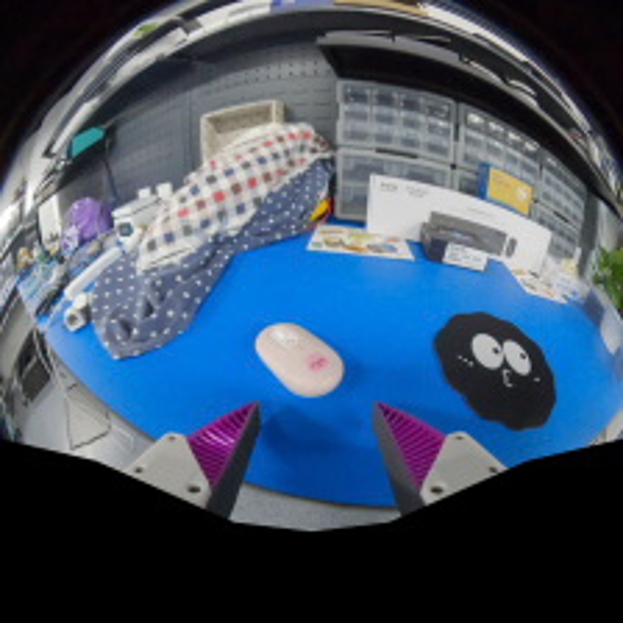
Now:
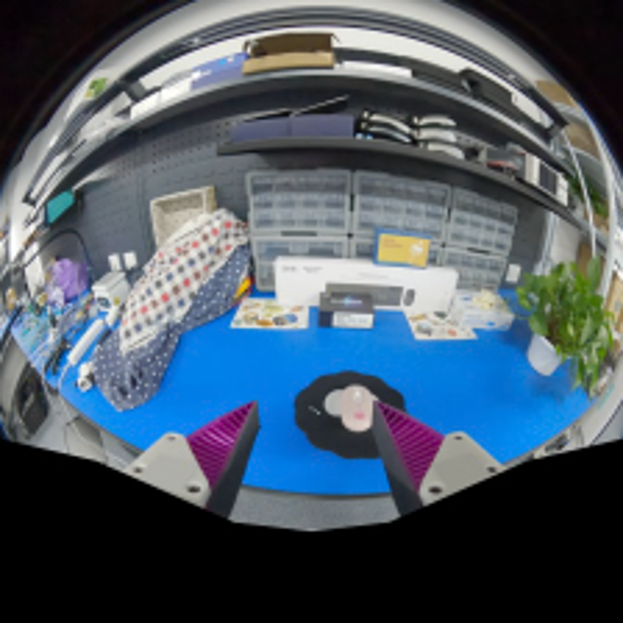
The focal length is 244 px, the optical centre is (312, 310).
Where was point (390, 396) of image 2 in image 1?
[532, 349]
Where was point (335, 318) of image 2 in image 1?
[448, 250]
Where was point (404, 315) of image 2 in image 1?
[505, 267]
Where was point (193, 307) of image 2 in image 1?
[255, 218]
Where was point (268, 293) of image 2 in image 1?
[351, 222]
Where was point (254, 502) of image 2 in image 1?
hidden
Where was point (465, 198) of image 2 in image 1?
[552, 161]
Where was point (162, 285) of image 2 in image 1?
[217, 180]
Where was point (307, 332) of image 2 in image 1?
[413, 264]
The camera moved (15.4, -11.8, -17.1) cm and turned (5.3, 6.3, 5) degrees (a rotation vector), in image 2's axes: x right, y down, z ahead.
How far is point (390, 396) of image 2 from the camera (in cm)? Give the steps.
In image 1: (532, 349)
Lens distortion: too large to triangulate
Depth by eye: about 45.1 cm
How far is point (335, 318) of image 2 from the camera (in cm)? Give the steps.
In image 1: (448, 250)
Lens distortion: too large to triangulate
Depth by eye: about 63.2 cm
